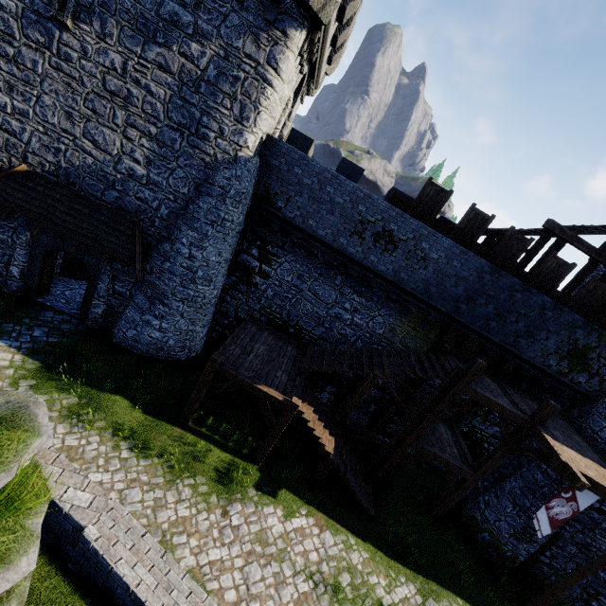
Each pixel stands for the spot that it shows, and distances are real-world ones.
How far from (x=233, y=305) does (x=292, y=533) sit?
9576 mm

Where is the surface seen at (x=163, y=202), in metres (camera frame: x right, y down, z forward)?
(-5.28, -3.81, 11.46)

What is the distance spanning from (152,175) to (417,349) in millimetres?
13326

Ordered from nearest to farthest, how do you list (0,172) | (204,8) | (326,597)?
(326,597) < (204,8) < (0,172)

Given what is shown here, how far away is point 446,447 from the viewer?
502 inches

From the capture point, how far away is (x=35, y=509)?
12.1 ft

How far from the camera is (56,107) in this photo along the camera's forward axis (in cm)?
1024

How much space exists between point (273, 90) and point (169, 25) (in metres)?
3.57

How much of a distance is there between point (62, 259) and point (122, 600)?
15379mm

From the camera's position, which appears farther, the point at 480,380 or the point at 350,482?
the point at 480,380

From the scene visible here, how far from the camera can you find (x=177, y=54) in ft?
31.8

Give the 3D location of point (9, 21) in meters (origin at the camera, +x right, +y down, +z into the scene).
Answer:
(-9.04, -8.69, 9.34)

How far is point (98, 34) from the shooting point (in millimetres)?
9477

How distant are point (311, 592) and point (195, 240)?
11727mm

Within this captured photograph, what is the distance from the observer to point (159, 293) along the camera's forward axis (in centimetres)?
1225

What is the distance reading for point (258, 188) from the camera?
12664 millimetres

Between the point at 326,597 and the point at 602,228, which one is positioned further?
the point at 602,228

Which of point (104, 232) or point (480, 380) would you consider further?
point (480, 380)

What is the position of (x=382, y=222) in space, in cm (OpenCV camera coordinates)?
(323, -326, 1236)

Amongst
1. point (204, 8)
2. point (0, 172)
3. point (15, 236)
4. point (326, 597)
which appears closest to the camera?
point (326, 597)

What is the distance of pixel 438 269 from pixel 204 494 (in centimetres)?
1185

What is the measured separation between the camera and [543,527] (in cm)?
1044

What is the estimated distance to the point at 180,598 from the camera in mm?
3742
